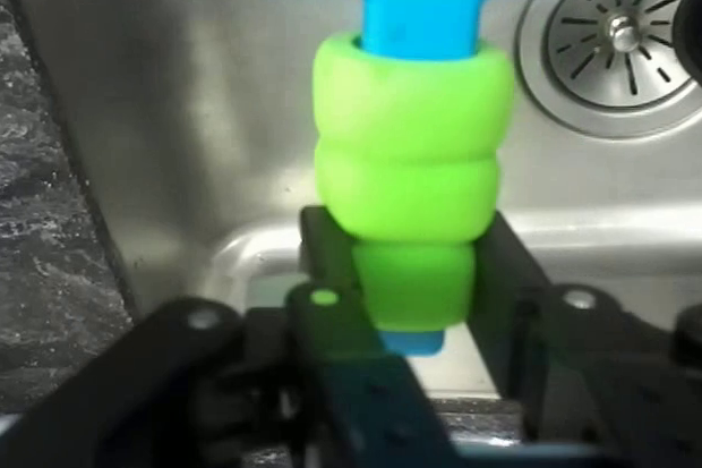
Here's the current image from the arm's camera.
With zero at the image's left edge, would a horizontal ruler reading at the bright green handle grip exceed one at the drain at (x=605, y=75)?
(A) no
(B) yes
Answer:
A
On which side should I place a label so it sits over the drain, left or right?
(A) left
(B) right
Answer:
B
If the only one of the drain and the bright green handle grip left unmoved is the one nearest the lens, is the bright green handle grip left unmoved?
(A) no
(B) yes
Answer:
B
